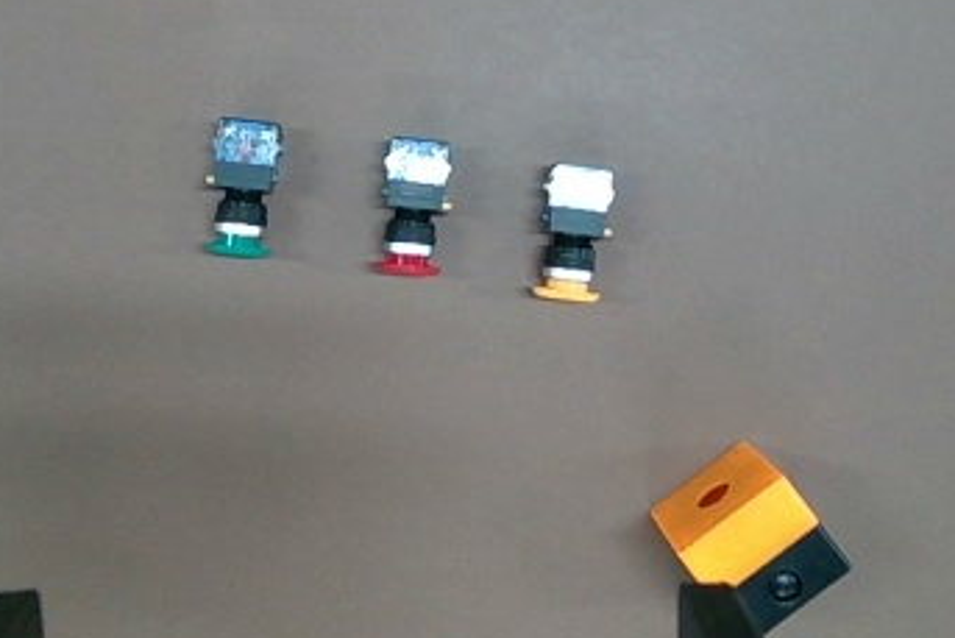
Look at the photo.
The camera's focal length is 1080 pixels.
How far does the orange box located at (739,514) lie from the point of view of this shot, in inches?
The depth is 22.6 in.
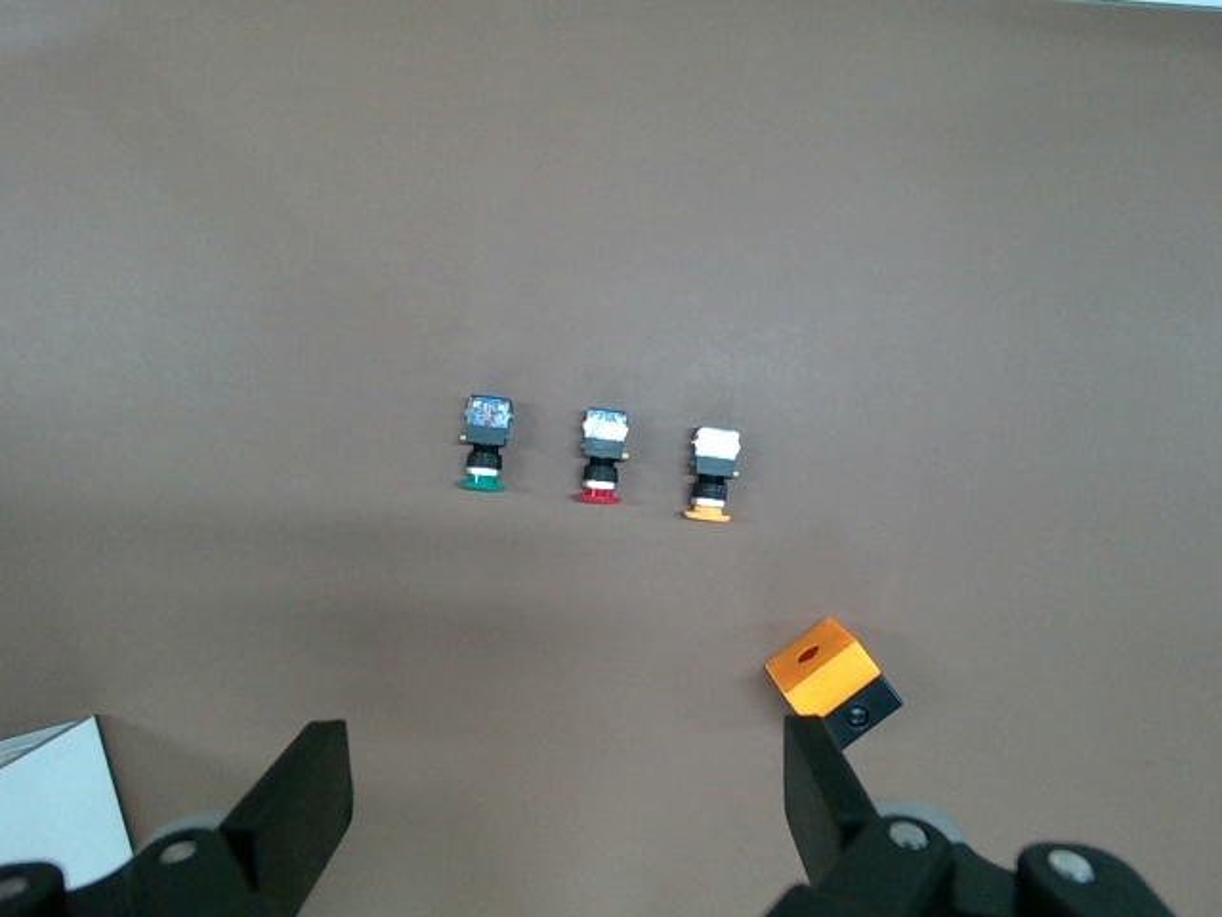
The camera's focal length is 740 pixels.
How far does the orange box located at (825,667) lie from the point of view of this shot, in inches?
The depth is 22.6 in.
